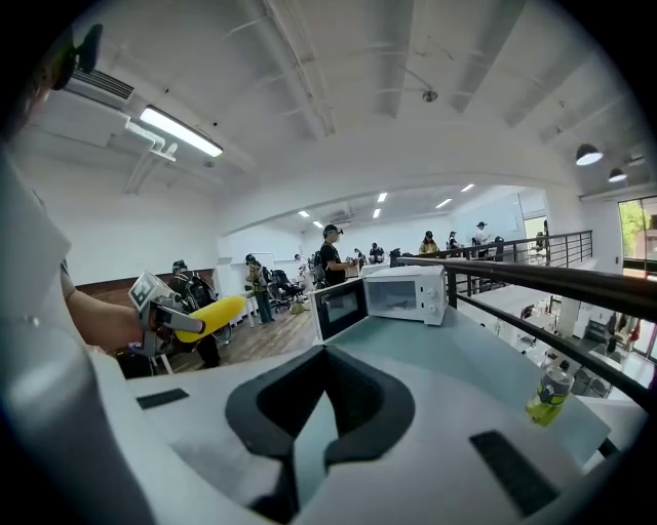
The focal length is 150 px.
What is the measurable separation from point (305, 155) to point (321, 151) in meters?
0.304

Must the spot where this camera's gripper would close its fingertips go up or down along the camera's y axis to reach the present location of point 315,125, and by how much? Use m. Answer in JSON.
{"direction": "up", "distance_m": 2.242}

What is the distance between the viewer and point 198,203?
8.420 ft

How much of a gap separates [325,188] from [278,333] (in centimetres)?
264.1

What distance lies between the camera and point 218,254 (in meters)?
2.929

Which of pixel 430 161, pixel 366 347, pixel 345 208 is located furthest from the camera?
pixel 345 208

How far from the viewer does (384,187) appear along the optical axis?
221.5 cm

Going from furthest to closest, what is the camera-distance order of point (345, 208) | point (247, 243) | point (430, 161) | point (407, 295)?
1. point (345, 208)
2. point (247, 243)
3. point (430, 161)
4. point (407, 295)

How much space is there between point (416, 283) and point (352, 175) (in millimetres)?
2236

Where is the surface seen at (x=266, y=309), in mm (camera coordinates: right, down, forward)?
(-1375, 936, 3210)

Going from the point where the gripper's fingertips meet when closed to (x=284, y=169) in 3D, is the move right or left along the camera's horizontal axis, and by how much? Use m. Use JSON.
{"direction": "left", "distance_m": 0.800}

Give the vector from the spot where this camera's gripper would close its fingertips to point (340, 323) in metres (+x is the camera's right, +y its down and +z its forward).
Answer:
(0.064, 0.235, 0.649)

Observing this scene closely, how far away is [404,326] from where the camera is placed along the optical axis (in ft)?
2.246

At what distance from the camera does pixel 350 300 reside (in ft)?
2.692

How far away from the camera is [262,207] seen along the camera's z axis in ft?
8.861

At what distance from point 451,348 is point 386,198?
4846mm

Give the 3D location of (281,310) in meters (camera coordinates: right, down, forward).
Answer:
(-1.290, 1.192, 4.057)

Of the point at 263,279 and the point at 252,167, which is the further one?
the point at 263,279

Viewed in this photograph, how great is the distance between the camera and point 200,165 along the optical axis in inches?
78.48

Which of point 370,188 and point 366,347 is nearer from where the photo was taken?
point 366,347

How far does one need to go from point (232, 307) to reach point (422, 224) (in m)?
5.577

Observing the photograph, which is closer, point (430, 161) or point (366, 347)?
point (366, 347)

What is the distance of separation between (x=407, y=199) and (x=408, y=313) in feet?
15.647

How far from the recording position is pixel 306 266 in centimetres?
486.8

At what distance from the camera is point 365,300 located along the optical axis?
2.915 ft

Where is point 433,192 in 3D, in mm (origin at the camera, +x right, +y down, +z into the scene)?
(3155, -2249, 3899)

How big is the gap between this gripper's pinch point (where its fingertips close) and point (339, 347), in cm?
59.8
